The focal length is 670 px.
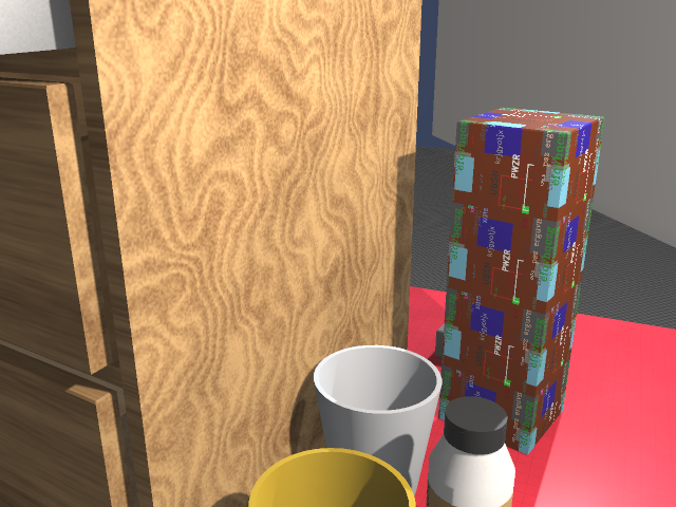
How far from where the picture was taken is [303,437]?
1.401 ft

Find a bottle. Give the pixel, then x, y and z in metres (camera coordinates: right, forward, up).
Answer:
(471, 457), at (0.064, 0.325, -0.099)

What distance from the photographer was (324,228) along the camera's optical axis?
401mm

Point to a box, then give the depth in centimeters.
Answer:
(518, 262), 42.1 centimeters

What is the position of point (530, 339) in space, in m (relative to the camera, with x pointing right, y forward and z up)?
(0.123, 0.432, -0.055)

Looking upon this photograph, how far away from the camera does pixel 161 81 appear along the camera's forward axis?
0.264m

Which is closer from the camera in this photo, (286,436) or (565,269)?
(286,436)

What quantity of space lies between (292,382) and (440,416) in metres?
0.147

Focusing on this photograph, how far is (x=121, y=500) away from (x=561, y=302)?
29.3 centimetres

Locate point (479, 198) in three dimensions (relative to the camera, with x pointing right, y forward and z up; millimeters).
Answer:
(89, 424, 35)

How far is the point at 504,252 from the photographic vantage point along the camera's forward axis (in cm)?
42.5

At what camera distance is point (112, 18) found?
0.780ft

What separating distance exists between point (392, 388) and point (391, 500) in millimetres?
121

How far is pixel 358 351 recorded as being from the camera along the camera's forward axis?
436mm

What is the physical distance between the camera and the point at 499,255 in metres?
0.428

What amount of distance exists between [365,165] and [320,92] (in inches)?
3.03

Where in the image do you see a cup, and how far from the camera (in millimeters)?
[379, 390], 443 millimeters

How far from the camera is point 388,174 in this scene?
0.466 metres

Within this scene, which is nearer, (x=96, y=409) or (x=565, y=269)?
(x=96, y=409)
